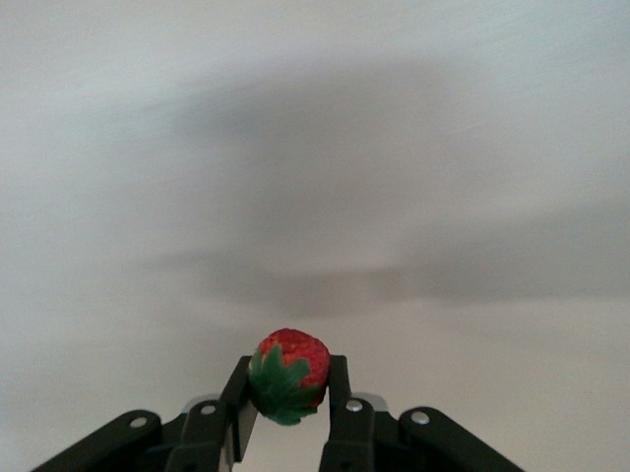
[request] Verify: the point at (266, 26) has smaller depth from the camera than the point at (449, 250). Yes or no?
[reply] Yes.
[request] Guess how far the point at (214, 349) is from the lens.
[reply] Estimated at 0.264 m.
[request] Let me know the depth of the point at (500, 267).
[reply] Its depth is about 0.196 m.
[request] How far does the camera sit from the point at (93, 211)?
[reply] It's 0.236 m away.
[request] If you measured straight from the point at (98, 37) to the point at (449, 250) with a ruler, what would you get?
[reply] That's roughly 0.209 m.
